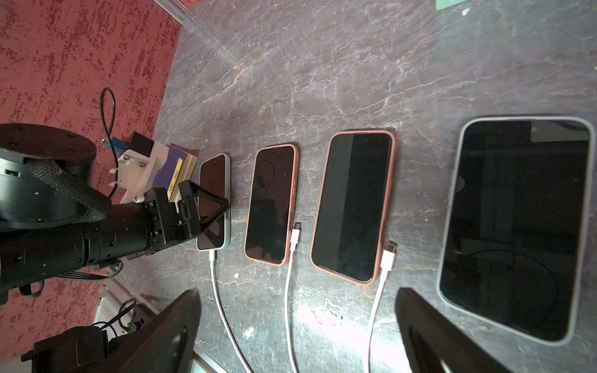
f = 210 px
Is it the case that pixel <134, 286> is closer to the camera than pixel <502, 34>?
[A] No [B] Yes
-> [A] No
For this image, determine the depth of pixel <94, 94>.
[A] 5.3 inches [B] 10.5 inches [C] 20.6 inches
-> [C] 20.6 inches
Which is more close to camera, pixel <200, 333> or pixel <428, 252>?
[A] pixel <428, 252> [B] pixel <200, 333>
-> [A] pixel <428, 252>
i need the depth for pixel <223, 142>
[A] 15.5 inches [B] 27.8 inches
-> [A] 15.5 inches
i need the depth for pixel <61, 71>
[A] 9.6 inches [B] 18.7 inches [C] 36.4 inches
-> [B] 18.7 inches
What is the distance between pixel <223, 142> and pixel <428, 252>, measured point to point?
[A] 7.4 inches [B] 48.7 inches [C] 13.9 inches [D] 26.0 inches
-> [C] 13.9 inches
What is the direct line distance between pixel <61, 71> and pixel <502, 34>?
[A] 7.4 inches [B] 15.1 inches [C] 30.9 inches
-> [C] 30.9 inches
